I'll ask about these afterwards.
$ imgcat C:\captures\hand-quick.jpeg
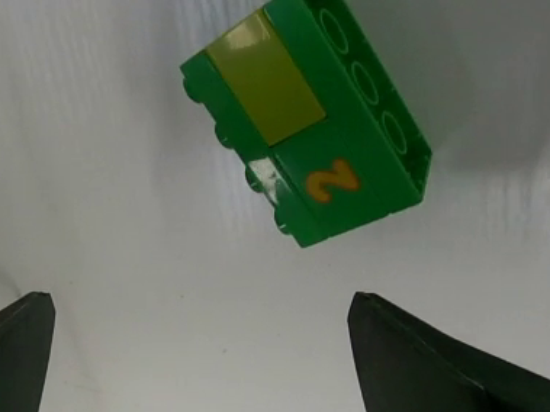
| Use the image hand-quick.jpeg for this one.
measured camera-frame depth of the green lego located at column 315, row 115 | 149 mm. |
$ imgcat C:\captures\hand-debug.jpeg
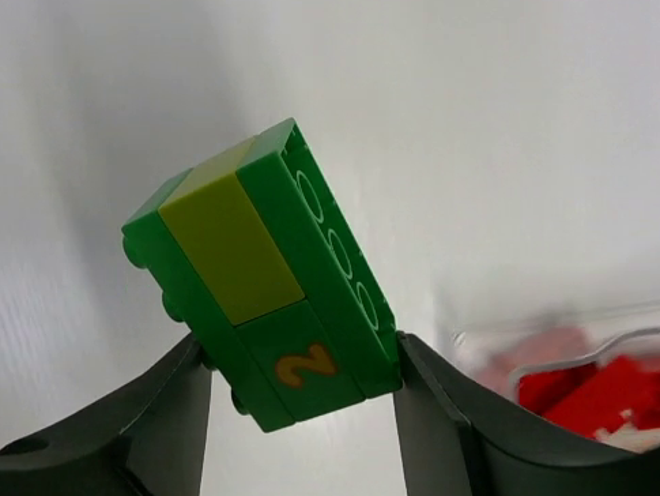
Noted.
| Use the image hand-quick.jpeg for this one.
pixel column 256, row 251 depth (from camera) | 215 mm. |
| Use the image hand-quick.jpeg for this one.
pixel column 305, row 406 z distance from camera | 248 mm. |
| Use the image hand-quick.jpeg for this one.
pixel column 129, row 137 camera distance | 207 mm. |
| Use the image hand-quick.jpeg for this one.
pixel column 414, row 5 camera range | 158 mm. |
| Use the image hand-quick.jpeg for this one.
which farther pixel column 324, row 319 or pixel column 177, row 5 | Pixel column 324, row 319. |
